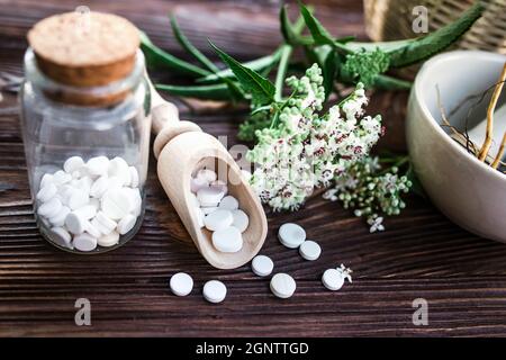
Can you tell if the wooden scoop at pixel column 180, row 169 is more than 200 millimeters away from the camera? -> yep
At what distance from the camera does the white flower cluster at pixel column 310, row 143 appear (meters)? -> about 0.396 meters
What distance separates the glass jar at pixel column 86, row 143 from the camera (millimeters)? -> about 415 millimeters
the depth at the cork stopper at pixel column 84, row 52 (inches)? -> about 13.5 inches
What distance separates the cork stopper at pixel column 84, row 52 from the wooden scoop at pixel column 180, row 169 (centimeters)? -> about 6.3 centimeters
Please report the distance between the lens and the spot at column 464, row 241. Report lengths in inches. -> about 16.7 inches
